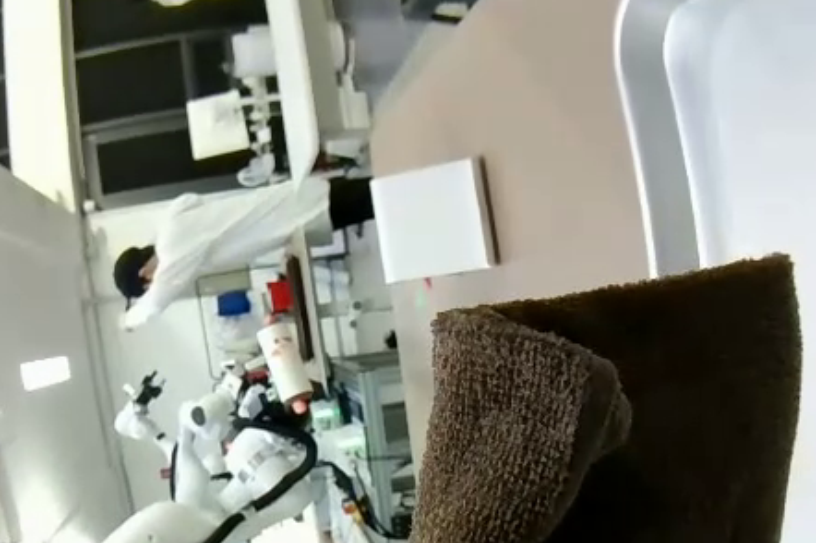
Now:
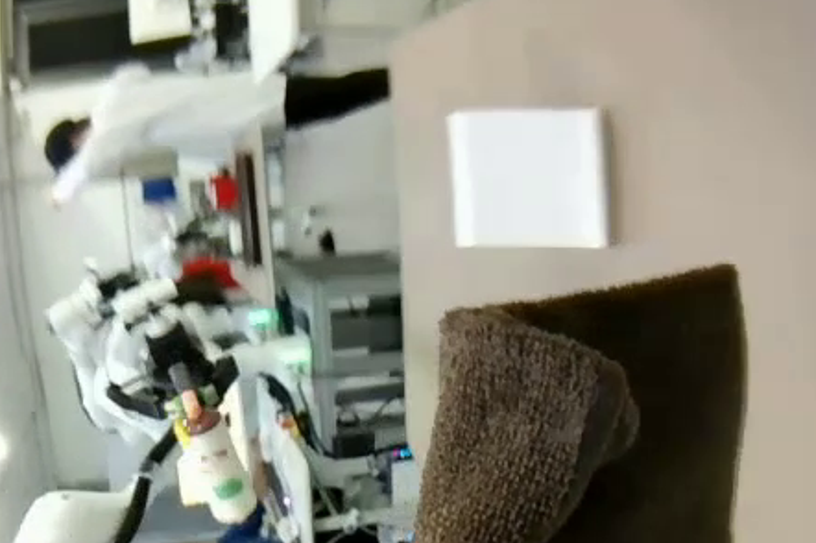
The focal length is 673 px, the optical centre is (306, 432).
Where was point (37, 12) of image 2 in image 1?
[104, 132]
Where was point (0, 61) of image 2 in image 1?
[73, 182]
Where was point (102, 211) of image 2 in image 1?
[181, 326]
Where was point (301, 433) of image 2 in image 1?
[363, 516]
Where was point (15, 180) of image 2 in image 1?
[96, 297]
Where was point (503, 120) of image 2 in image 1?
[404, 181]
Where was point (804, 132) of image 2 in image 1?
[579, 127]
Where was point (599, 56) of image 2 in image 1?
[472, 116]
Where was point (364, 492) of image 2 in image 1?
out of view
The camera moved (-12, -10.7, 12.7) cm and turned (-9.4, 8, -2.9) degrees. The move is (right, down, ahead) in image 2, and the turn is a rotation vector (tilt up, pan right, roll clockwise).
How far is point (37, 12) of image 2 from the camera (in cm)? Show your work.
Match in image 1: (104, 132)
Lens distortion: too large to triangulate
Depth by eye ≈ 464.0 cm
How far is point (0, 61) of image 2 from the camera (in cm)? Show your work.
Match in image 1: (73, 182)
Lens distortion: too large to triangulate
Depth by eye ≈ 444.1 cm
